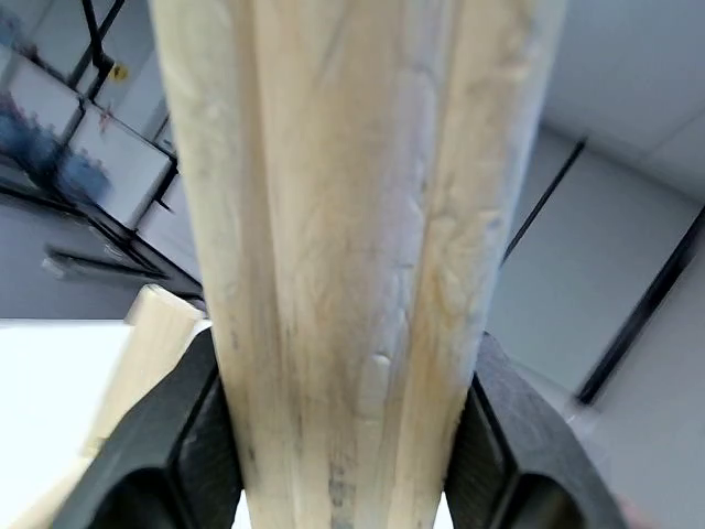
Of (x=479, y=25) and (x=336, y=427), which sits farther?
(x=336, y=427)

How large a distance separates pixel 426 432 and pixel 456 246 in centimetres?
3.6

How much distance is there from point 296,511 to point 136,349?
0.195m

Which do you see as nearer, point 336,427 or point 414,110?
point 414,110

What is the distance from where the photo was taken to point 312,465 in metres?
0.066

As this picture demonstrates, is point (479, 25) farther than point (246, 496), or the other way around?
point (246, 496)

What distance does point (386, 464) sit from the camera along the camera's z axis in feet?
0.214

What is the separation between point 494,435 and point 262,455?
0.142 feet

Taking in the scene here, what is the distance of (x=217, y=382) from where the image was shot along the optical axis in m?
0.062

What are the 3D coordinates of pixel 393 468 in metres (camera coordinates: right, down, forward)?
(0.008, 0.035, 0.066)

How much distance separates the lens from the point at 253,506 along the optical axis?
0.242 feet

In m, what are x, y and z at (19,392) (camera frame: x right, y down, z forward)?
(-0.373, 0.116, 0.367)

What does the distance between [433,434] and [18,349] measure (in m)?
0.567

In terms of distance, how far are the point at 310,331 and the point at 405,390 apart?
0.065 ft

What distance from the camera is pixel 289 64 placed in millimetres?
39

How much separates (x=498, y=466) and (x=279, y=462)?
0.041 m

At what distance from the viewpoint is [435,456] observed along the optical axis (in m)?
0.065

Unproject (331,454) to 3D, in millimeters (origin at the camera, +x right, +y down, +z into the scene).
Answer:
(-4, 32, 64)

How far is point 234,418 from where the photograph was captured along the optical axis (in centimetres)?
6.3

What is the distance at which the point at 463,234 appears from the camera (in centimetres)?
4.8

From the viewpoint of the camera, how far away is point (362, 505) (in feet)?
0.230
